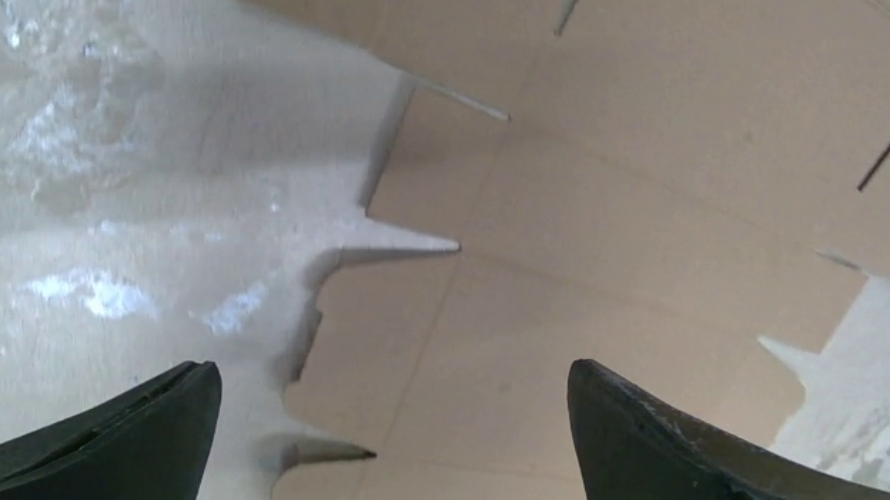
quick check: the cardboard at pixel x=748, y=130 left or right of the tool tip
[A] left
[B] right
[B]
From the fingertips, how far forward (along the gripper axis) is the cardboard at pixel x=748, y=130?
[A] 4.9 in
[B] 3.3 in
[A]
